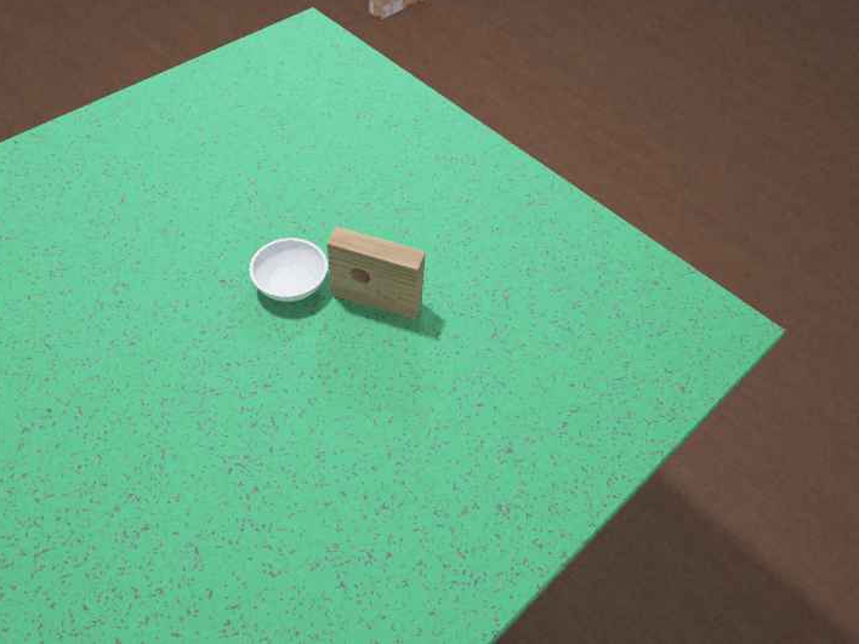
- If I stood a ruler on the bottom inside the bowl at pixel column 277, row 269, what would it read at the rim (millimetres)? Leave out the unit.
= 25
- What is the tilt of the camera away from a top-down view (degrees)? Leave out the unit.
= 37
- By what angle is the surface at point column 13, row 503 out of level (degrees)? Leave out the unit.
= 0
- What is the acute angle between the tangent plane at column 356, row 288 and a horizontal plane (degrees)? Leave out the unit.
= 89
